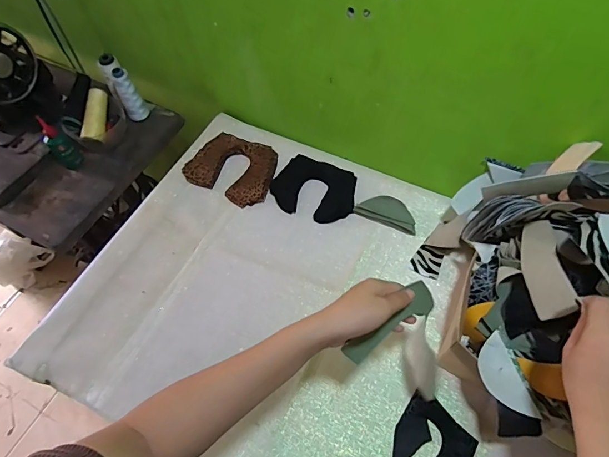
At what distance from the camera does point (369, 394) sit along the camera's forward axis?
1.853ft

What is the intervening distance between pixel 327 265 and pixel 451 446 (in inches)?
12.84

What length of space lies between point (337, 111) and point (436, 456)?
0.575 m

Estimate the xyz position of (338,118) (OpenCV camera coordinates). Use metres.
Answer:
(0.062, -0.201, 0.736)

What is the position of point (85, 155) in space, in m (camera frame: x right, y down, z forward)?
(-0.458, -0.151, 0.838)

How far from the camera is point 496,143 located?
24.74 inches

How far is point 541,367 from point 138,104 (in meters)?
0.876

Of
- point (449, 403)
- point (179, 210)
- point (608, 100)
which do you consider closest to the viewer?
point (608, 100)

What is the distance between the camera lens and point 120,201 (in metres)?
1.175

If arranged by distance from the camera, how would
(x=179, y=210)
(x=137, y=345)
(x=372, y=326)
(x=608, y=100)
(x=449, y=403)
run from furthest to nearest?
(x=179, y=210) → (x=137, y=345) → (x=449, y=403) → (x=608, y=100) → (x=372, y=326)

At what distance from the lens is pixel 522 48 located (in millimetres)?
508

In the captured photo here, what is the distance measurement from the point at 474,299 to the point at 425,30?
0.375 m

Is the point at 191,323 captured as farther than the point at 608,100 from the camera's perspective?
Yes

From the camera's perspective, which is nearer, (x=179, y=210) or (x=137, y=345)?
(x=137, y=345)

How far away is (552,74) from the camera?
0.510 m

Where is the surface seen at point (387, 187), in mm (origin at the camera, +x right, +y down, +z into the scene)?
(158, -77, 748)

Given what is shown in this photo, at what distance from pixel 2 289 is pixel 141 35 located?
1145 mm

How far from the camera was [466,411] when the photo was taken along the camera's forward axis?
0.543m

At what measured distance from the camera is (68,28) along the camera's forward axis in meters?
0.893

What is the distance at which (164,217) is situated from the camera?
2.418 feet

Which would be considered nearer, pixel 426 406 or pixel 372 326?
pixel 372 326

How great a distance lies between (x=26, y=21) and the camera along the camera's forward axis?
1.123 meters

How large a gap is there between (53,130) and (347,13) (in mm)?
594
